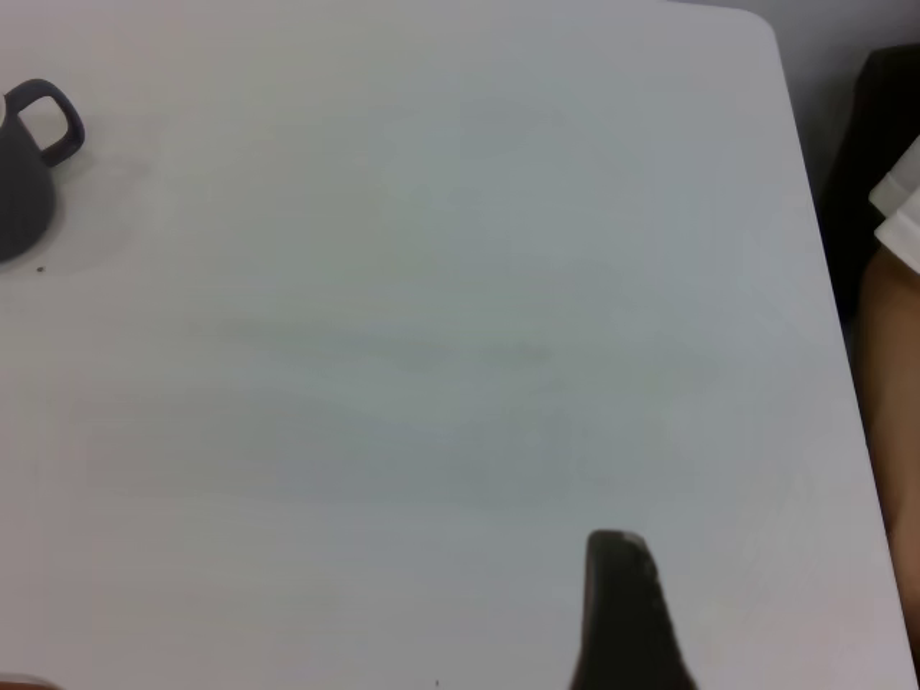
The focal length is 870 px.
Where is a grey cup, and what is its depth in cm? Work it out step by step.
Position in the image: (22, 173)
Edge pixels: (42, 79), (42, 236)
Apparent size = 236 - 79 = 157 px
Physical size ~ 9.6 cm
Depth = focal length * physical size / apparent size = 870 * 9.6 / 157 = 53.2 cm
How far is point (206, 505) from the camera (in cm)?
47.8
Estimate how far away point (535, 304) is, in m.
0.56
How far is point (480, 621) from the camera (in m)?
0.46
